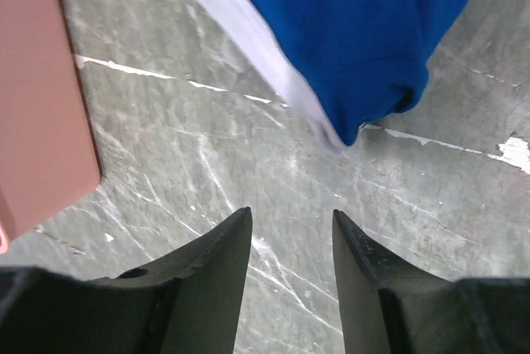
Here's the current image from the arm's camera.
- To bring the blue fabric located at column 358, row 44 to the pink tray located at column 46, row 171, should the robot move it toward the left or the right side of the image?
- Left
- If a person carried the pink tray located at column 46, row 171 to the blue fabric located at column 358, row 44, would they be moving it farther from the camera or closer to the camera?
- Closer
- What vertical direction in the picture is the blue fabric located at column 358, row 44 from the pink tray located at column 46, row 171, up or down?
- Up
